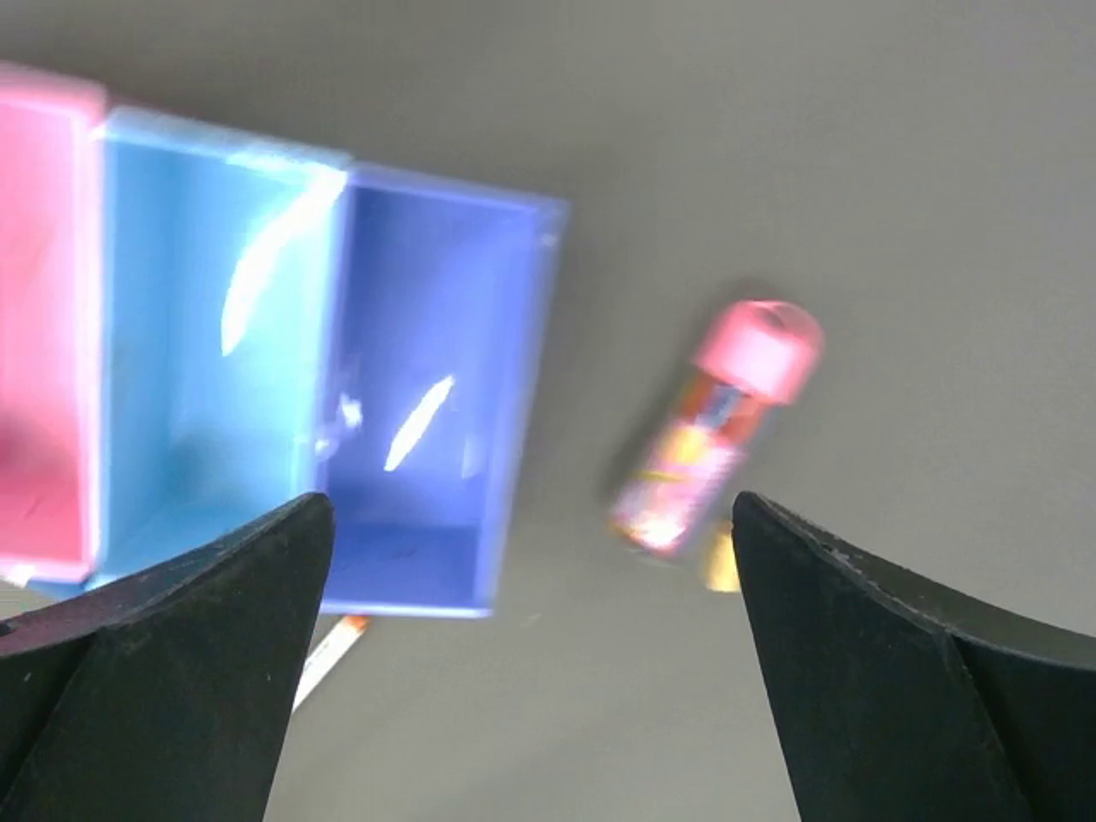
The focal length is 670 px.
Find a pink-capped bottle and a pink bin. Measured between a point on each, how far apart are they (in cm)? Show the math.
Pink-capped bottle: at (756, 360), depth: about 29.9 cm
Pink bin: at (52, 154), depth: about 26.7 cm
Difference across the image: about 30.3 cm
Depth difference = 29.9 - 26.7 = 3.2 cm
Distance = sqrt(difference across the image^2 + depth difference^2) = sqrt(30.3^2 + 3.2^2) = 30.5 cm
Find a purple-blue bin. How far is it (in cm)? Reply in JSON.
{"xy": [447, 261], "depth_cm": 29.8}
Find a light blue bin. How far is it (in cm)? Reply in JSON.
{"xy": [223, 218], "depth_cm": 28.3}
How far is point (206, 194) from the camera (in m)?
0.279
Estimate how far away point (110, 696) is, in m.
0.072
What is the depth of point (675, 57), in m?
0.288
